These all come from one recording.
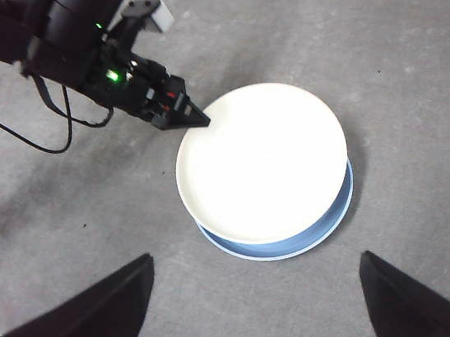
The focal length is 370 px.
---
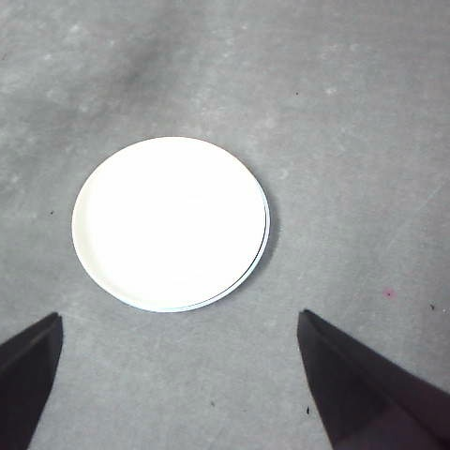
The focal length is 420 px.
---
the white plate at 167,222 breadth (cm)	20.3
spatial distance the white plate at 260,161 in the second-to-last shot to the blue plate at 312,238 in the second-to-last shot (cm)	10.6
